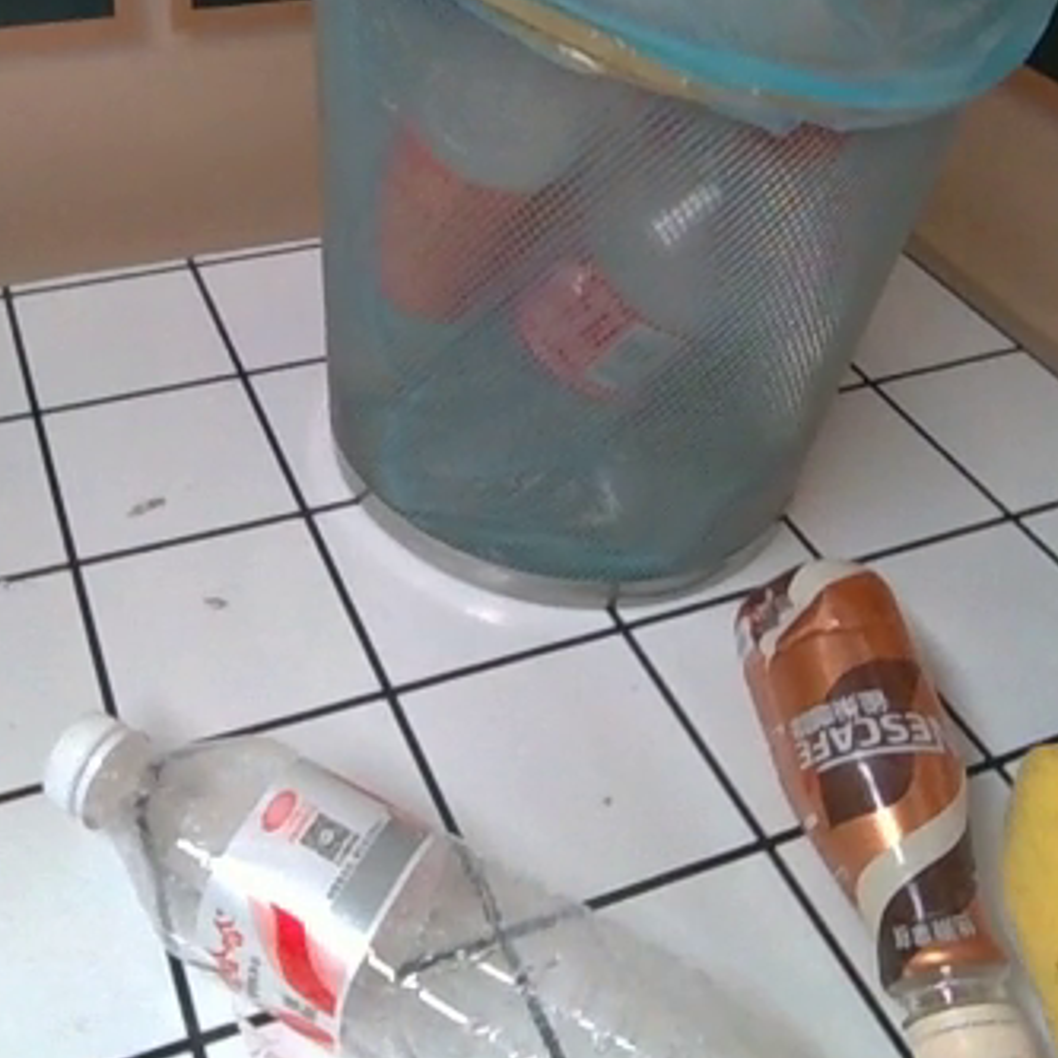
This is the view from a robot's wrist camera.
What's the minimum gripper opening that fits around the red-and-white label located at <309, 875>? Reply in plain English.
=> roughly 48mm
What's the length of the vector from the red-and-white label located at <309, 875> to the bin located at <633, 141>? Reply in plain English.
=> About 225mm, straight-line.
